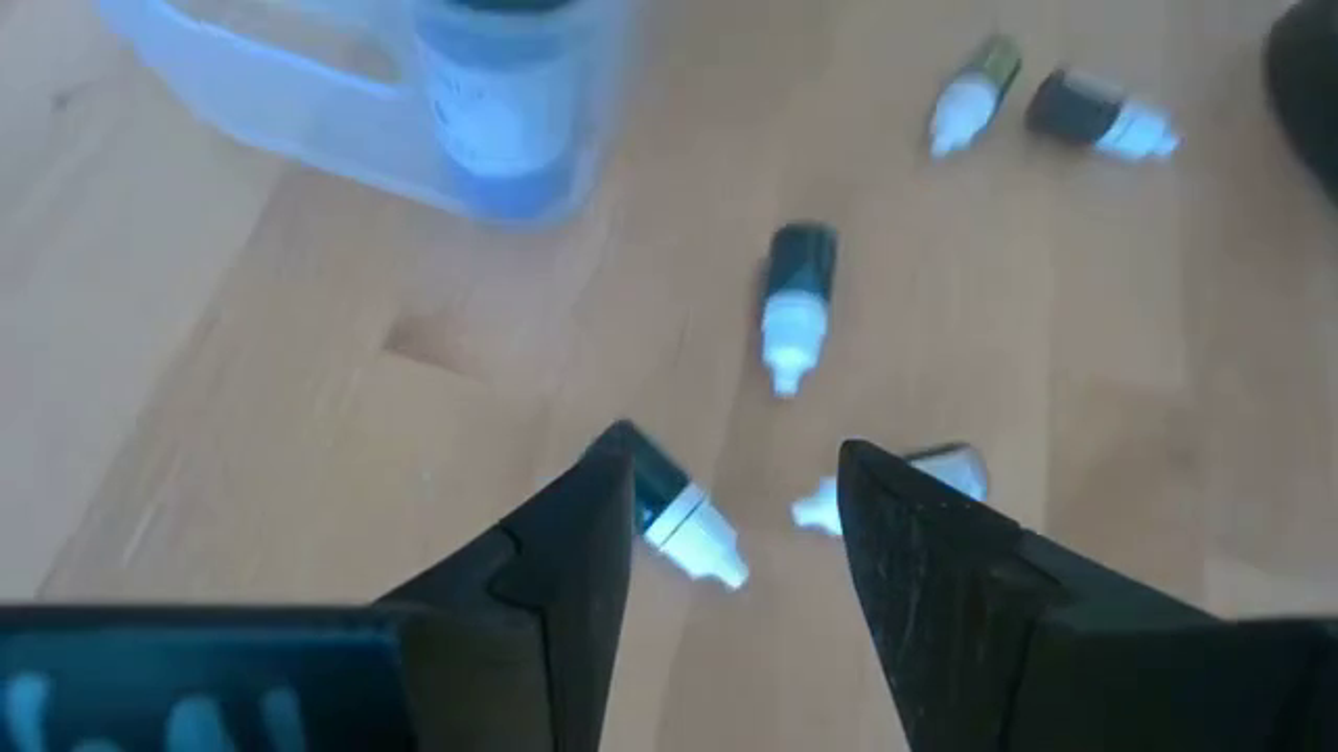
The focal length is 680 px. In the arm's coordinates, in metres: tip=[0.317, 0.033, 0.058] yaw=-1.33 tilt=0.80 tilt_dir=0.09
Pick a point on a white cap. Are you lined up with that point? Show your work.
White cap: at (969, 101)
Spot straight below the gripper: (676, 553)
Gap right in the picture ≈ 0.095 m
Gap up in the picture ≈ 0.144 m
Picture right, in the arm's axes = (cos(yaw), sin(yaw)) = (cos(-1.33), sin(-1.33)) = (0.238, -0.971)
Picture up, in the arm's axes = (-sin(yaw), cos(yaw)) = (0.971, 0.238)
Move = gap right × picture right + gap up × picture up = 0.095 × (0.238, -0.971) + 0.144 × (0.971, 0.238) = (0.162, -0.058) m
New position = tip + move = (0.317, 0.033) + (0.162, -0.058) = (0.479, -0.025) m
Length of the move = √(0.162² + (-0.058)²) = 0.172 m
Lined up (within 0.02 m)? 0.172 ≥ 0.02, so no
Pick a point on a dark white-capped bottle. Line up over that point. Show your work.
Dark white-capped bottle: at (1083, 113)
Spot straight below the gripper: (676, 553)
Gap right in the picture ≈ 0.139 m
Gap up in the picture ≈ 0.148 m
Picture right, in the arm's axes = (cos(yaw), sin(yaw)) = (cos(-1.33), sin(-1.33)) = (0.238, -0.971)
Picture up, in the arm's axes = (-sin(yaw), cos(yaw)) = (0.971, 0.238)
Move = gap right × picture right + gap up × picture up = 0.139 × (0.238, -0.971) + 0.148 × (0.971, 0.238) = (0.177, -0.100) m
New position = tip + move = (0.317, 0.033) + (0.177, -0.100) = (0.494, -0.067) m
Length of the move = √(0.177² + (-0.100)²) = 0.203 m
Already lined up (within 0.02 m)? 0.203 ≥ 0.02, so no
